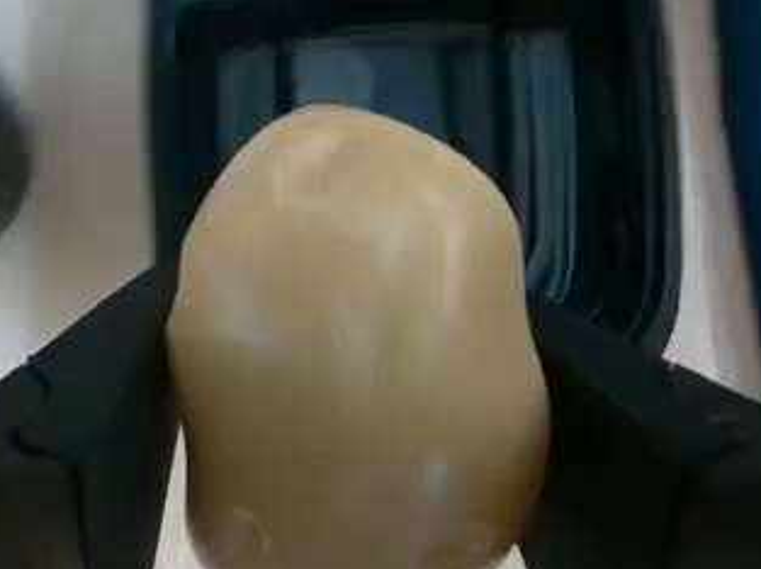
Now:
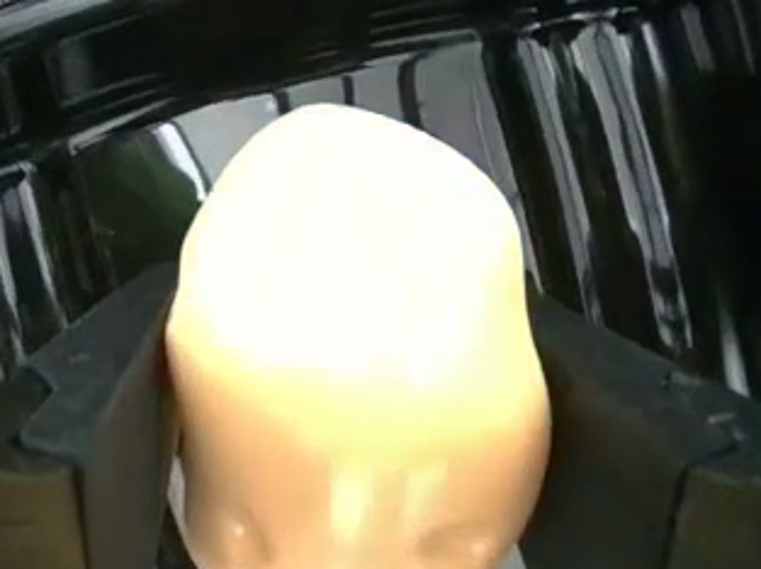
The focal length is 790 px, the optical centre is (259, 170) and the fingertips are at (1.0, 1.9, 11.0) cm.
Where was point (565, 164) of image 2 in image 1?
[519, 96]
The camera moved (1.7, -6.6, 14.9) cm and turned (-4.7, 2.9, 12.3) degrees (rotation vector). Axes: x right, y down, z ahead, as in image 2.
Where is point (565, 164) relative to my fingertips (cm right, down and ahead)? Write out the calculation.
Same point in image 1: (519, 96)
Lens distortion: small
Corrected for the turn = (519, 96) rotated by (4.7, -2.9, -12.3) degrees = (450, -18)
Shift in y = -18 − 164 = -182 px
Pixels from centre = -18 − 170 = -188 px
Depth = (focal length × move down − pixels from centre × move ahead) ÷ shift = (790 × (-6.6) − (-188) × 14.9) ÷ (-182) = (-5214 − (-2801.2)) ÷ (-182) = -2412.8 ÷ (-182) = 13.3 cm
Right of the camera = (x − centre x) × depth ÷ focal length = (565 − 259) × 13.3 ÷ 790 = 5.2 cm
Down from the camera = (y − centre y) × depth ÷ focal length = (164 − 170) × 13.3 ÷ 790 = -0.1 cm
Offset = (right, down, depth) − fingertips = (5.2, -0.1, 13.3) − (1.0, 1.9, 11.0) = (4.2, -2.0, 2.3) cm
If I closed now, would that point be between the fingertips? no
